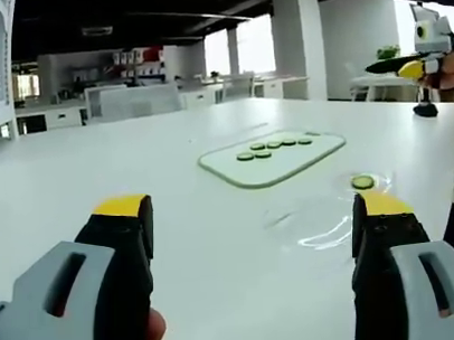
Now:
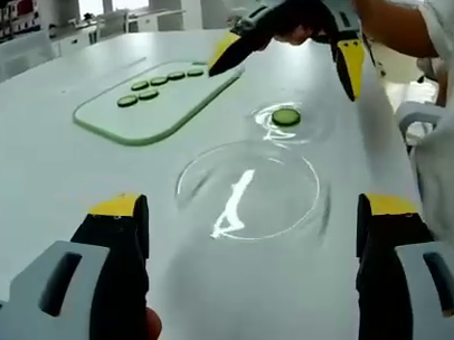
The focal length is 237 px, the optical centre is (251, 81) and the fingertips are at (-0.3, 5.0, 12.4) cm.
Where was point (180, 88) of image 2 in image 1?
[290, 152]
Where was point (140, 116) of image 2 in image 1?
[254, 169]
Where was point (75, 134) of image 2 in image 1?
[198, 175]
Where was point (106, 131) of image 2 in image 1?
[225, 175]
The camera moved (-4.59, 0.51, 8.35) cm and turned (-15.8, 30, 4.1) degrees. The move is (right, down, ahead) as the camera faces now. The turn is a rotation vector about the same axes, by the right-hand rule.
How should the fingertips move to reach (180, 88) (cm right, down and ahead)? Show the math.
Match in image 1: (290, 152)
Lens distortion: too large to triangulate
Depth by eye: about 36.5 cm
Right of the camera: about -11.2 cm
Down from the camera: about 1.2 cm
Offset = (right, down, depth) - fingertips = (-11.2, 1.2, 36.5) - (-0.3, 5.0, 12.4) = (-10.9, -3.8, 24.1) cm
Would the fingertips close on that exact spot? no
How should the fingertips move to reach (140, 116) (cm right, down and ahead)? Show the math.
Match in image 1: (254, 169)
Lens distortion: too large to triangulate
Depth by eye: about 27.9 cm
Right of the camera: about -14.3 cm
Down from the camera: about 4.6 cm
Offset = (right, down, depth) - fingertips = (-14.3, 4.6, 27.9) - (-0.3, 5.0, 12.4) = (-14.0, -0.4, 15.5) cm
Would the fingertips close on that exact spot? no
